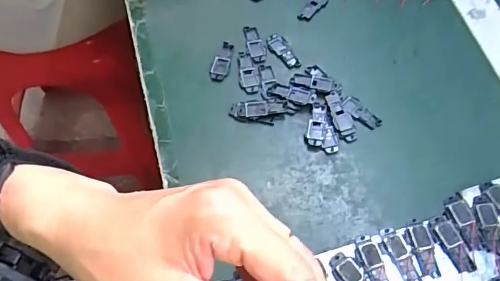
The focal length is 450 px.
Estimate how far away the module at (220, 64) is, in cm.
39.0
